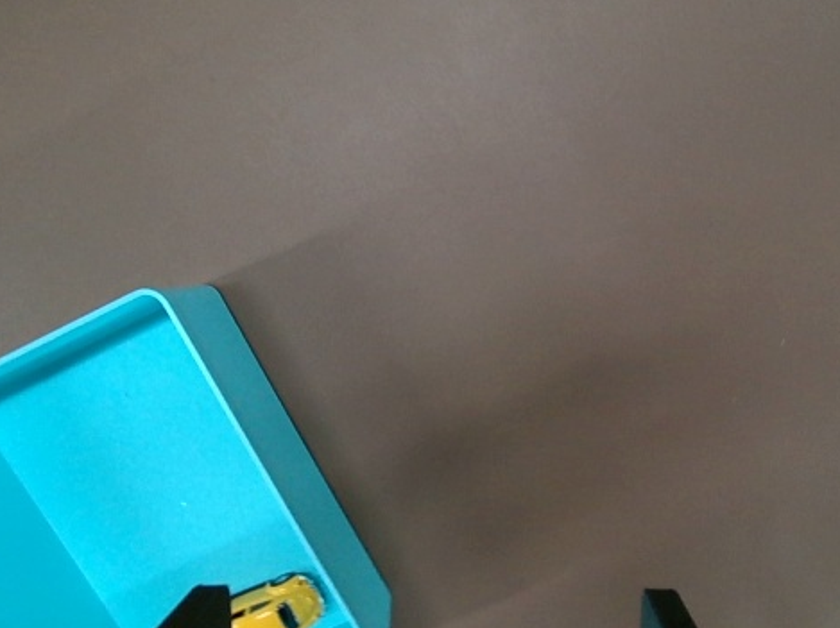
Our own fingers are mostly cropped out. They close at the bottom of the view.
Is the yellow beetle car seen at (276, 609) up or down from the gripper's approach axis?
Down.
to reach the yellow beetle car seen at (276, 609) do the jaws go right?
nope
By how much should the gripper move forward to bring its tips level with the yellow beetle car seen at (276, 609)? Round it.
Approx. 13 inches.
